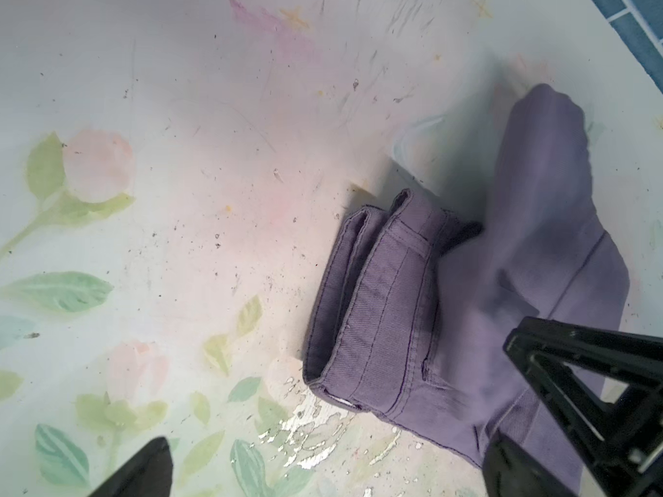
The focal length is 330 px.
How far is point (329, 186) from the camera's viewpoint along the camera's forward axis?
269mm

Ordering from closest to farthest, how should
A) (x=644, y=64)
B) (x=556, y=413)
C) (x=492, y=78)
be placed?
(x=556, y=413) < (x=492, y=78) < (x=644, y=64)

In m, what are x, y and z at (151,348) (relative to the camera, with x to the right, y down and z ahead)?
(-0.126, 0.065, 0.226)

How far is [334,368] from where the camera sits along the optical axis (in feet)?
0.806

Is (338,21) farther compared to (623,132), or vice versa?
(623,132)

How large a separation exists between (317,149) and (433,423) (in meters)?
0.240

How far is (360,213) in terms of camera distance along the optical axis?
0.273 metres

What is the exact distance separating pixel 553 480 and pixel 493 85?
1.138ft

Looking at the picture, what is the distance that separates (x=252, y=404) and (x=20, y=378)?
0.483ft

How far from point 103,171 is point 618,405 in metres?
0.308

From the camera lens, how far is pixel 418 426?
0.915ft

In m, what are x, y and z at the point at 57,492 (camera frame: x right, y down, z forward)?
(-0.178, 0.148, 0.209)

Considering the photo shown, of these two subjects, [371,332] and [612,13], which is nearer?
[371,332]

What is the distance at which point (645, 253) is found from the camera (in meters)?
0.446

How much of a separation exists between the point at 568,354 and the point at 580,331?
1.2 centimetres

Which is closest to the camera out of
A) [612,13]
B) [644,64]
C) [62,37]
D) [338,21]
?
[62,37]

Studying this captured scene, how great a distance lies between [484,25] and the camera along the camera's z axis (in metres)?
0.321

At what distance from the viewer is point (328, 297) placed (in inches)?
10.57

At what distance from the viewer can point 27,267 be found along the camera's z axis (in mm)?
199

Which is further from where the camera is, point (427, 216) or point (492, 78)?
point (492, 78)

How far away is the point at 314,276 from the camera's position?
26.8 cm

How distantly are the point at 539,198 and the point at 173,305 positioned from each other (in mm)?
278

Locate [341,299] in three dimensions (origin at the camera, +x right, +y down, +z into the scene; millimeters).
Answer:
(8, 40, 269)
